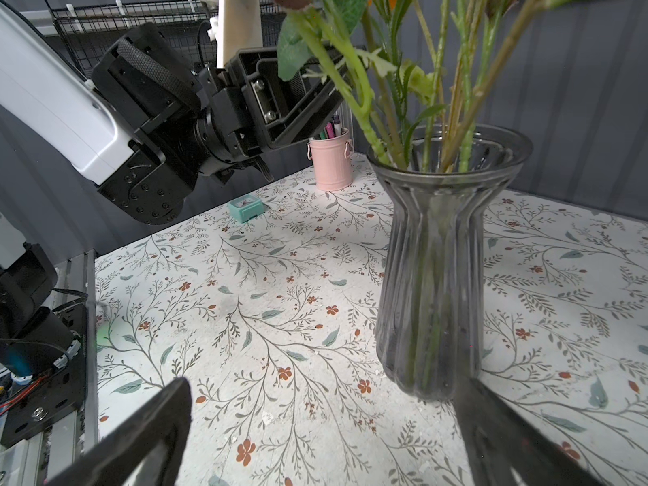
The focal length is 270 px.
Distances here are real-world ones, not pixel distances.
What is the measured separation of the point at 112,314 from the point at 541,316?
0.594 meters

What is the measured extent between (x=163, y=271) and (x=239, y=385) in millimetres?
299

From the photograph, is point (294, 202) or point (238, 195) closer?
point (294, 202)

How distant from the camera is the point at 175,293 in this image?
446mm

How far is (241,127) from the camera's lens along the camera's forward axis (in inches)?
8.18

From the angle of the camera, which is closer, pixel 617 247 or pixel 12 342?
pixel 12 342

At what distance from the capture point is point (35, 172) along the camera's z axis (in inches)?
20.64

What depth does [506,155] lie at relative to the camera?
6.62 inches

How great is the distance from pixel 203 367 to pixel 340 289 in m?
0.194

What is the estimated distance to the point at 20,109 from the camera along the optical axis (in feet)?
0.753

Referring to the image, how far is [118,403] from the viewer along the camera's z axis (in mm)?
310

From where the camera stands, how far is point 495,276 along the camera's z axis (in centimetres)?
37.1

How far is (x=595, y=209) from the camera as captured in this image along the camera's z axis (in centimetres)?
48.0

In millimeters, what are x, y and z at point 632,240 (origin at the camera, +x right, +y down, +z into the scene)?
(443, -4, 384)

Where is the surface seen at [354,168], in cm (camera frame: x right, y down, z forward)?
(8.5, -19.6, 76.0)

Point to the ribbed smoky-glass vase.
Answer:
(434, 273)

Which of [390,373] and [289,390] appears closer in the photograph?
[390,373]

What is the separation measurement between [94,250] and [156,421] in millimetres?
721
